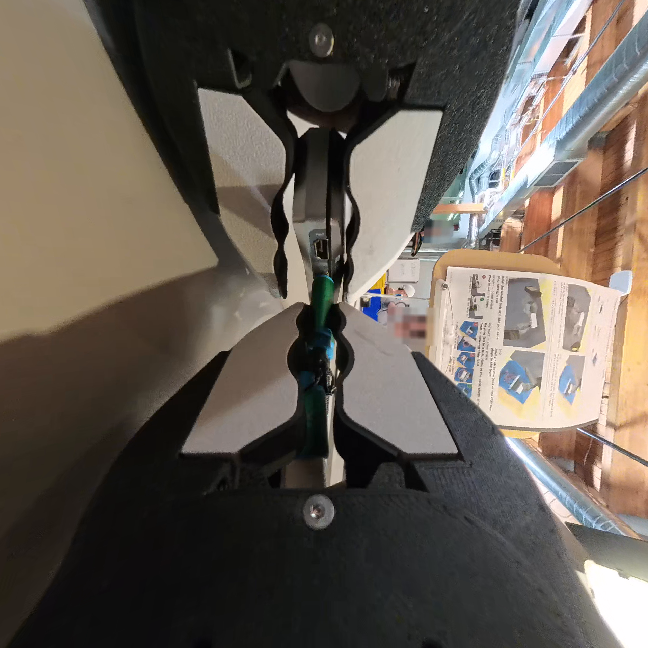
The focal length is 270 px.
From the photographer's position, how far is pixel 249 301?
0.531 ft

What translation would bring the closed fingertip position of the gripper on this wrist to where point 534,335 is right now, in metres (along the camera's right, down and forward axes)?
(0.384, 0.030, 0.351)

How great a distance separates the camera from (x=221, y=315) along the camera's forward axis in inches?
5.41

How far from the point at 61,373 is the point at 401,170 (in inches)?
4.64

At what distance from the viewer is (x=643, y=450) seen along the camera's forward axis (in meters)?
2.557

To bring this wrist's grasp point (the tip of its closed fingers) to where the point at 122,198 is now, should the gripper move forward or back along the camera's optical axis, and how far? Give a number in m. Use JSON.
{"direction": "back", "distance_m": 0.060}

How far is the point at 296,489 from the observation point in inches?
2.15

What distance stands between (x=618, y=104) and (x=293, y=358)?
4.339 metres

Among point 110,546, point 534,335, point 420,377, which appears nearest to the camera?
point 110,546

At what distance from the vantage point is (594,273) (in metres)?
3.665

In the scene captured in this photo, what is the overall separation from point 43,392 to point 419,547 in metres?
0.093

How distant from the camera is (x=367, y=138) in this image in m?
0.084

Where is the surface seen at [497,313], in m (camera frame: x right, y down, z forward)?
(0.317, -0.019, 0.495)

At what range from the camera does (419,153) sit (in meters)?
0.087

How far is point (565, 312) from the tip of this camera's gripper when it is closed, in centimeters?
57.4

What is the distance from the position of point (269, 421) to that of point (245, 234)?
3.10 inches

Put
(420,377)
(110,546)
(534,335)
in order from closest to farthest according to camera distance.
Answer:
(110,546)
(420,377)
(534,335)

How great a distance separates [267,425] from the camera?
0.070 meters

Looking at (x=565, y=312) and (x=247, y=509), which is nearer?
(x=247, y=509)

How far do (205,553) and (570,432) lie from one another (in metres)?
5.100

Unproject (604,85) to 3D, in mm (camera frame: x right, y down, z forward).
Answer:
(2645, -2247, 2565)

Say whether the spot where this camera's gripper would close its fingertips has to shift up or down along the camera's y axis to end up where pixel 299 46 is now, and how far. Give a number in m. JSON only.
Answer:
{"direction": "up", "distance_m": 0.060}

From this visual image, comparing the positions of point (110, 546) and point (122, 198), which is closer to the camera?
point (110, 546)

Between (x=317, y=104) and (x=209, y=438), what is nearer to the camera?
(x=209, y=438)

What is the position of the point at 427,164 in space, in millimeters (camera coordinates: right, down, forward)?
(34, -52, 89)

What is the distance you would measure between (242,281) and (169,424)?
0.317ft

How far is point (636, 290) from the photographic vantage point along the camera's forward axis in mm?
2602
